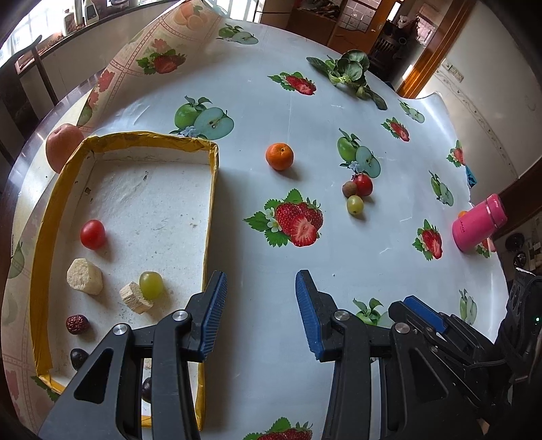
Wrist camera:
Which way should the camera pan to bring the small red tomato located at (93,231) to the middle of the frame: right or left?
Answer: Left.
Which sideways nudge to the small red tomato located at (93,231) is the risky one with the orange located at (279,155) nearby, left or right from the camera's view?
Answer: Right.
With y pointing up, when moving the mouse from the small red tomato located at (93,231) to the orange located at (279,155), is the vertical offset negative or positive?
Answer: Positive.
